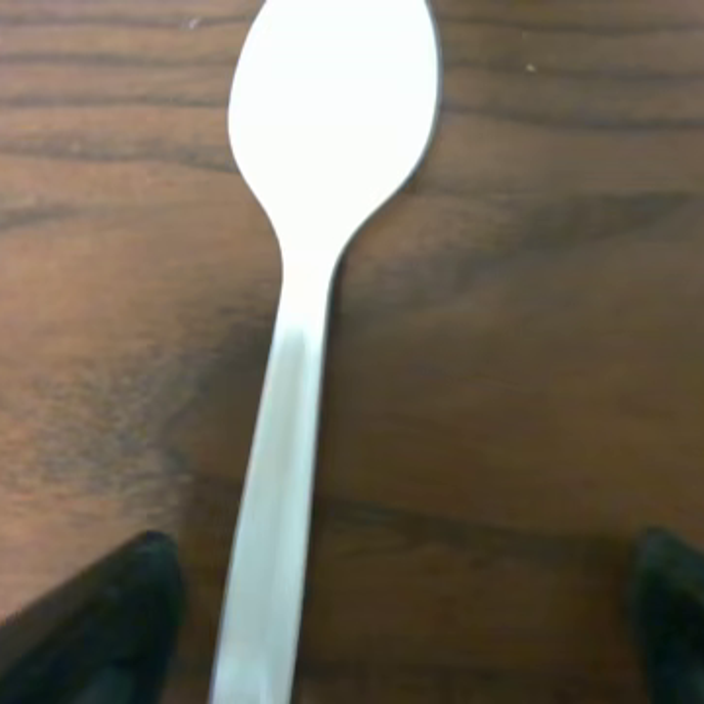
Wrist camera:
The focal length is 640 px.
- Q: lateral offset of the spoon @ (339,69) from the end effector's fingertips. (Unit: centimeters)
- left by 1.0 cm
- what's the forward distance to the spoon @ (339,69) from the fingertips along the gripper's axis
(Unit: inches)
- 2.3 in
